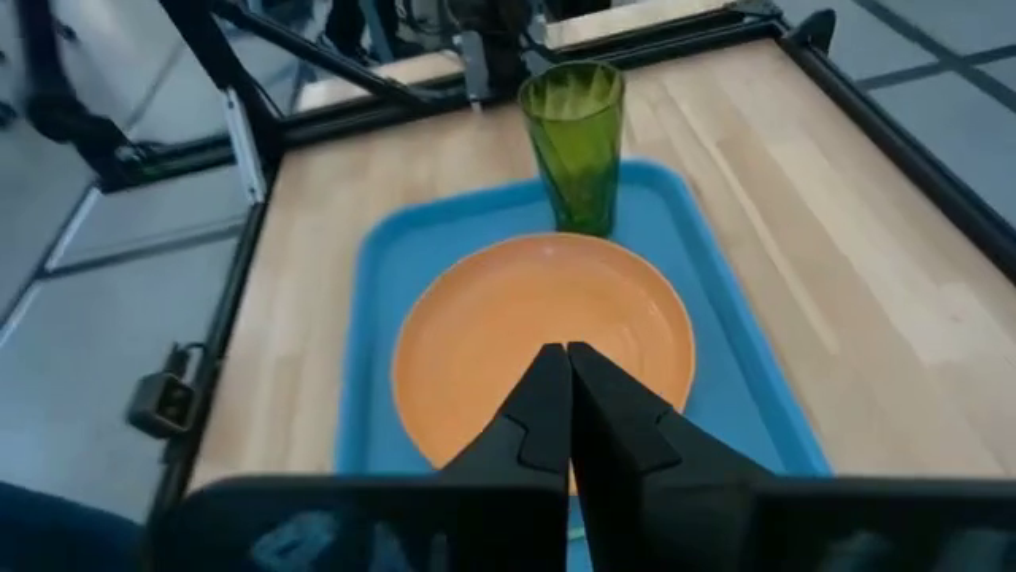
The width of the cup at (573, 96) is 76 millimetres.
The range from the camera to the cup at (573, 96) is 469 millimetres.
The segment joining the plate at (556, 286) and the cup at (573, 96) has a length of 176 millimetres.
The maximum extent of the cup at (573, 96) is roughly 158 millimetres.
